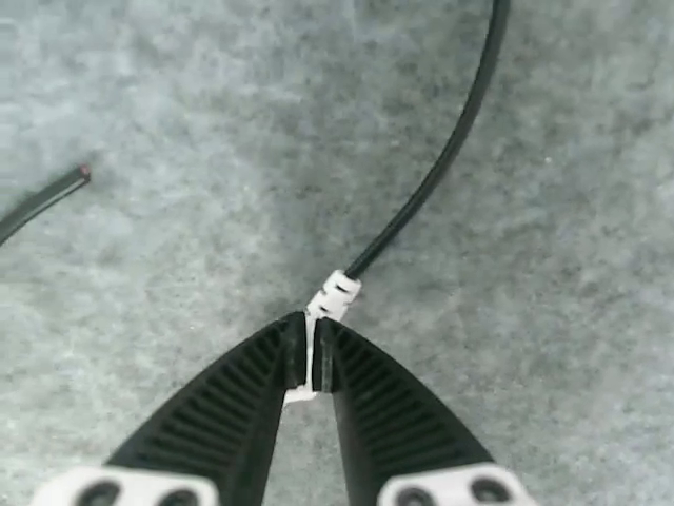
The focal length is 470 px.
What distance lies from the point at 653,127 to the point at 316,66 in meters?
0.084

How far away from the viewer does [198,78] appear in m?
0.117

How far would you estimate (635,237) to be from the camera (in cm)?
12.7

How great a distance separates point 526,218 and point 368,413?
0.067m

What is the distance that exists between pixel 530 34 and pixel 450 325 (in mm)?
78

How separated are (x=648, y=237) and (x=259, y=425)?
0.359 feet

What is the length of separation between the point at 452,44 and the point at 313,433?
0.395 ft

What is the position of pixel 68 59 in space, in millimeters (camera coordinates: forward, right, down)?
(116, -68, -47)

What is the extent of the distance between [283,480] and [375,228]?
0.309 ft

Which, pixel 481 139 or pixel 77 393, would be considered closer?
pixel 481 139

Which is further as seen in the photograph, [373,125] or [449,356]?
[449,356]

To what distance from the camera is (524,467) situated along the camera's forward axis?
0.156 metres

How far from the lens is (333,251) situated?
0.431ft

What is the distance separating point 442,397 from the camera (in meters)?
0.147

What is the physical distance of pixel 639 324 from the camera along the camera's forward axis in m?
0.136

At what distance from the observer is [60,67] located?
0.117 metres

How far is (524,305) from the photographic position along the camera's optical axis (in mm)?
135

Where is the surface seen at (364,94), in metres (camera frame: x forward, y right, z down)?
(0.116, 0.004, -0.039)

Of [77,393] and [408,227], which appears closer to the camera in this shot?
[408,227]

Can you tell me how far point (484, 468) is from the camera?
0.078 metres

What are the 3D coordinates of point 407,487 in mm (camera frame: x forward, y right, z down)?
(74, 9, 36)
